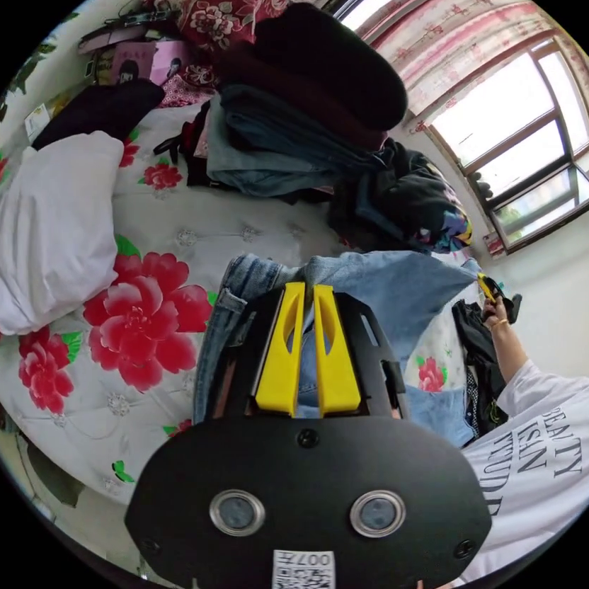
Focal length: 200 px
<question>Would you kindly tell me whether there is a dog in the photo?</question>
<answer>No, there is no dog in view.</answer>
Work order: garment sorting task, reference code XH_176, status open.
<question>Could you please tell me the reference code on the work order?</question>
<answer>XH_176</answer>
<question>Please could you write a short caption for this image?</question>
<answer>Folding laundry in a bedroom with a hand-held gripper.</answer>
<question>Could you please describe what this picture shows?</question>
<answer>A black gripper with yellow jaws is held over blue jeans on a white bed covering with red flowers, with piles of clothes nearby and a person in a white printed T-shirt on the right.</answer>
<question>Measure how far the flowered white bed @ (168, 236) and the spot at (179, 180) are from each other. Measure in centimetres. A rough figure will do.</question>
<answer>15 cm</answer>
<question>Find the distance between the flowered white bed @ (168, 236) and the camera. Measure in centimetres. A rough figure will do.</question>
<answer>31 cm</answer>
